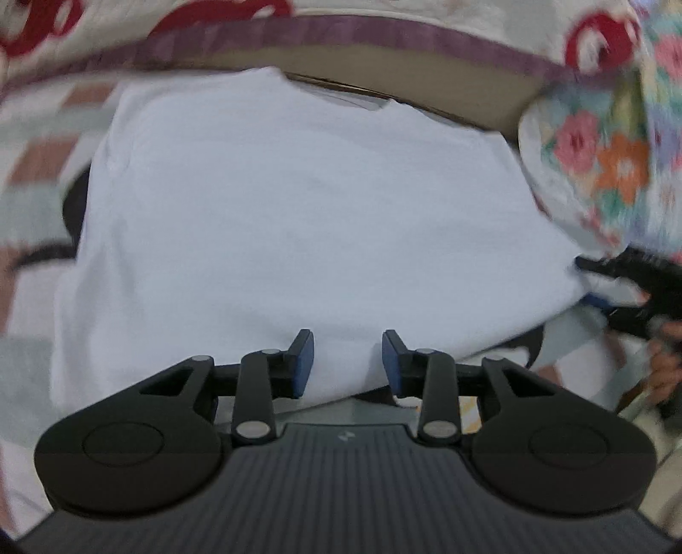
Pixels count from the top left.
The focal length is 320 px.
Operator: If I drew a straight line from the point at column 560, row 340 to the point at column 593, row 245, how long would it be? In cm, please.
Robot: 32.4 cm
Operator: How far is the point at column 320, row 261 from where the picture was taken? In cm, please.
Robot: 20.6 cm
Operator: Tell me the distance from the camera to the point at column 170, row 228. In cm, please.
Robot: 18.4 cm
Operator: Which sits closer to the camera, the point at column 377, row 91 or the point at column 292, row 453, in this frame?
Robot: the point at column 292, row 453
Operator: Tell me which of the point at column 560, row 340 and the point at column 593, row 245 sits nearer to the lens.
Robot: the point at column 560, row 340
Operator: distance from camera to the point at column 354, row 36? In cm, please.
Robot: 35.8 cm
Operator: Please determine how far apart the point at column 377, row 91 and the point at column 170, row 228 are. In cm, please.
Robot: 40.2 cm
